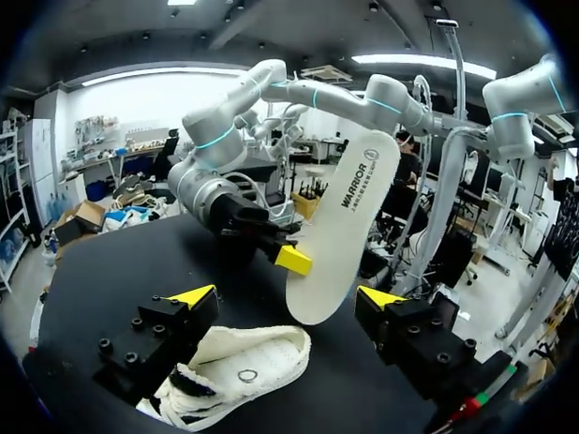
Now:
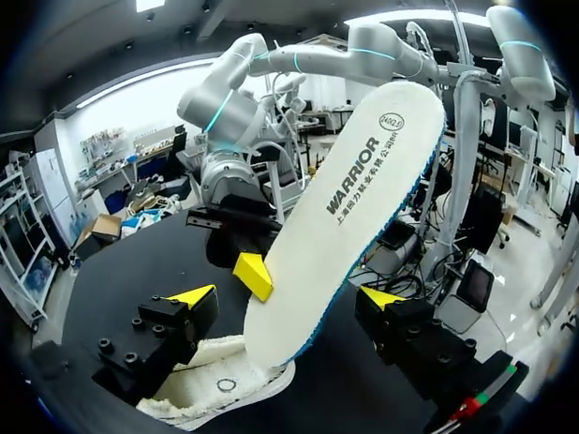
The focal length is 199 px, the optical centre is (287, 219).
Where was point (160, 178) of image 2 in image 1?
[152, 177]
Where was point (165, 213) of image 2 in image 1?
[153, 213]
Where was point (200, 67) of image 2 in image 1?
[206, 75]
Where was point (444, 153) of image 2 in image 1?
[424, 195]
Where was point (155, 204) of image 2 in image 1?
[144, 203]
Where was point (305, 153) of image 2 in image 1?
[291, 179]
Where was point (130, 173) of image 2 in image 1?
[116, 166]
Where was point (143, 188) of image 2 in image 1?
[135, 184]
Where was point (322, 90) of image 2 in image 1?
[315, 120]
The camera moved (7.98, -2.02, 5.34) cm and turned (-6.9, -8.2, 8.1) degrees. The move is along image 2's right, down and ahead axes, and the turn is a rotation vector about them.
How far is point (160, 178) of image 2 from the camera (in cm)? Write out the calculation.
Same point in image 1: (152, 177)
Lens distortion: too large to triangulate
Estimated depth ~ 119.2 cm
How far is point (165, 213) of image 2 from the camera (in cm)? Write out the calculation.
Same point in image 1: (153, 213)
Lens distortion: too large to triangulate
Estimated depth ~ 101.8 cm
